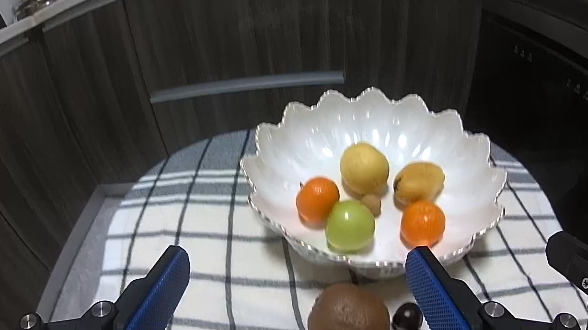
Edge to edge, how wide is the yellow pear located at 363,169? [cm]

5.5 cm

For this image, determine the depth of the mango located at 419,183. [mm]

295 mm

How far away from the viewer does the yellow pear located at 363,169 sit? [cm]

30.7 cm

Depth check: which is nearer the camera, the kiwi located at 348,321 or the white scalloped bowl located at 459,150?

The kiwi

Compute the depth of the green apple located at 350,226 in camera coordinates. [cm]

25.5 cm

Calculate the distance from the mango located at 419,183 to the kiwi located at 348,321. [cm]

17.0 cm

